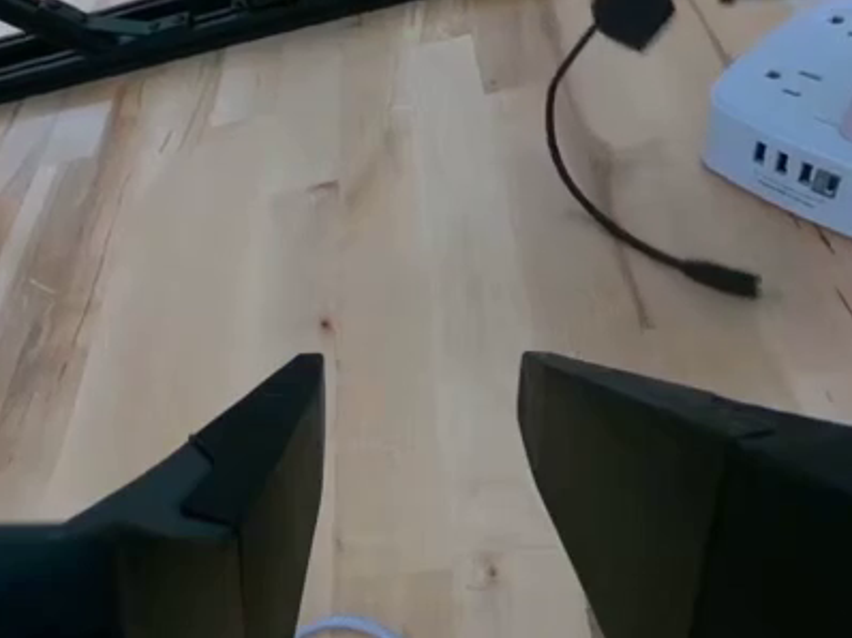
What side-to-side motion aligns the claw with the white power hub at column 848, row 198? 0.185 m to the right
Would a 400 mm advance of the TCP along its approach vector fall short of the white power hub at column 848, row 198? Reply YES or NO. NO
